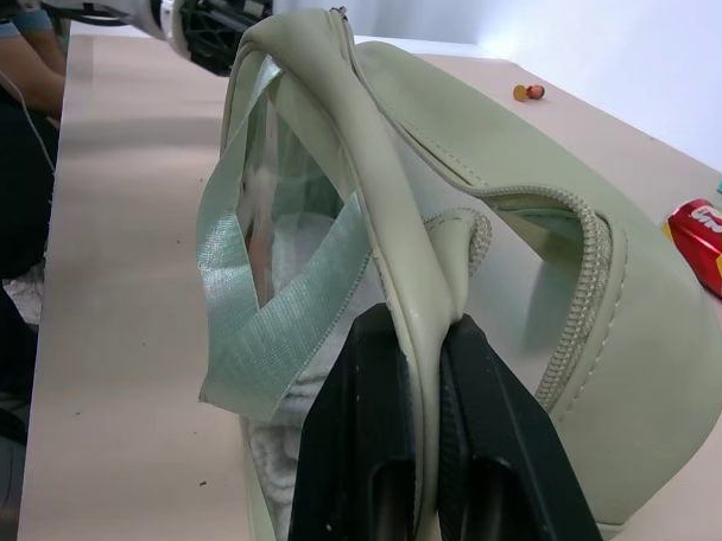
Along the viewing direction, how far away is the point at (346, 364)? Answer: About 2.8in
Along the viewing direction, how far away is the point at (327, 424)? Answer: About 2.5in
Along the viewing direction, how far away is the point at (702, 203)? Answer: About 15.3in
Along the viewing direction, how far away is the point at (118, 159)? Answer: About 15.3in
